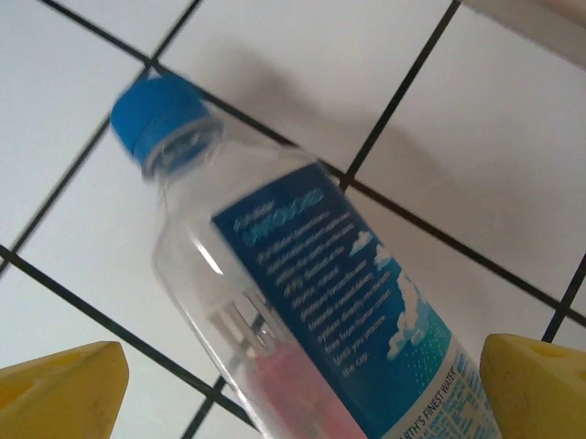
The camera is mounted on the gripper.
Query: Which horizontal direction does the blue cap @ column 160, row 113 take toward the plastic bottle in this image, right or left?
Result: right
Query: Does a forward translation of 20 mm leave the gripper's fingertips short of the point level with the blue cap @ column 160, row 113? Yes or no?
Result: Yes.
Query: Looking from the plastic bottle in the image, is the blue cap @ column 160, row 113 up or down?
Result: up
